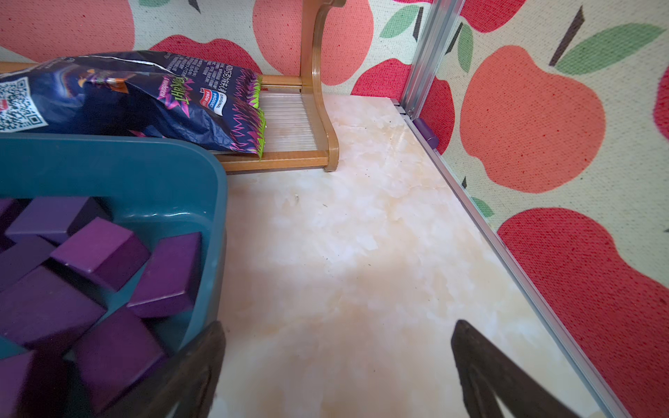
Relative to where the gripper currently aims, the dark snack bag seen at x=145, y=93 lies 5.6in to the left and 3.0in up.
To line the gripper up with the wooden rack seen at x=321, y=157, it should move 0.7in to the left and 0.7in up.
Looking down the gripper's axis, the fingertips are behind the wooden rack by 6.9in.
In the pointing direction, the distance still to close between the jaws and the dark snack bag is 4.9in.
